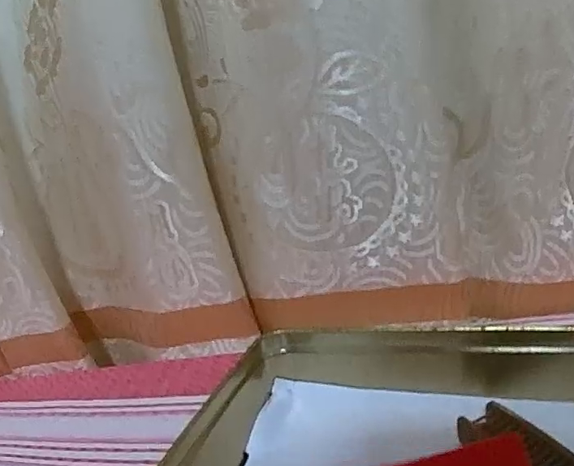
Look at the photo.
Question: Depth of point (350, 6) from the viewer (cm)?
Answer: approx. 28.2 centimeters

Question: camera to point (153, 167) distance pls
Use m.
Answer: approx. 0.325 meters

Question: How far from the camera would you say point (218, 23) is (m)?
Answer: approx. 0.309 meters

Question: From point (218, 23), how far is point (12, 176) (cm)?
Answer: approx. 19.7 centimeters

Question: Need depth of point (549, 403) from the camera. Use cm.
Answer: approx. 22.2 centimeters

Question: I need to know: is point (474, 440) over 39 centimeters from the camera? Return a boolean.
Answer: false

